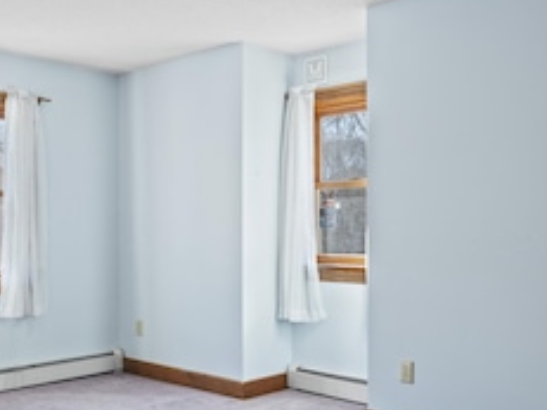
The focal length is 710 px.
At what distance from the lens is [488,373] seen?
11.7ft

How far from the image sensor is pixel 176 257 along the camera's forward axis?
17.6ft

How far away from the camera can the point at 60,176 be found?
18.2ft

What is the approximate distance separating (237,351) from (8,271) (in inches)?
70.2

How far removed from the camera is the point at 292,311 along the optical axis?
4.93m

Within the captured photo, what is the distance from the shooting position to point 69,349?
551cm

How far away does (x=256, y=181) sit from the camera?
198 inches

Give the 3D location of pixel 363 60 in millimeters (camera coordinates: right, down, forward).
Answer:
(608, -968, 4885)

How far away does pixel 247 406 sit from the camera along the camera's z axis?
15.1 ft

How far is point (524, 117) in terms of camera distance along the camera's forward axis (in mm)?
3508

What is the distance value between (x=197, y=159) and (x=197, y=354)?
56.4 inches

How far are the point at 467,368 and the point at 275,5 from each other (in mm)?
2284

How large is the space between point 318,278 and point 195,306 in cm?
95

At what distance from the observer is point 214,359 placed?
198 inches

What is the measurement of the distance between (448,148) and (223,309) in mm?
2043

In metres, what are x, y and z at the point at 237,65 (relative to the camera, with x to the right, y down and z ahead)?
(-0.25, -0.95, 4.96)

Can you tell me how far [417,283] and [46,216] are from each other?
2.96 meters

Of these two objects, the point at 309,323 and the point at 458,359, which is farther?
the point at 309,323

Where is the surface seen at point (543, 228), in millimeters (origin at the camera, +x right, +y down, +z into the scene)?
(1293, 122, 3412)
